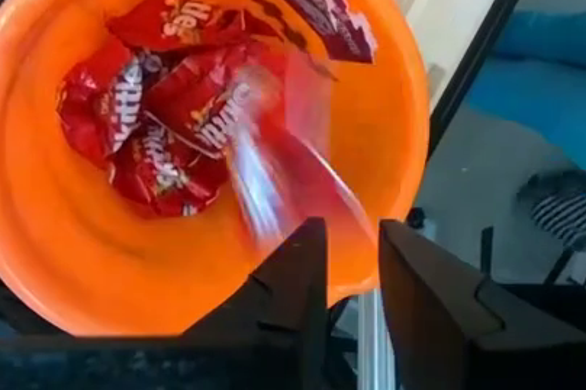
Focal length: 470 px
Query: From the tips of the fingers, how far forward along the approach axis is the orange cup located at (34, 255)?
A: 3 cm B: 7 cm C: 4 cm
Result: C: 4 cm
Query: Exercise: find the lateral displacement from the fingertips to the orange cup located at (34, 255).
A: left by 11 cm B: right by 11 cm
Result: A: left by 11 cm
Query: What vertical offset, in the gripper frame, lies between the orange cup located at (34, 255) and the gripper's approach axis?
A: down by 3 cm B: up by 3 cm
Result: A: down by 3 cm
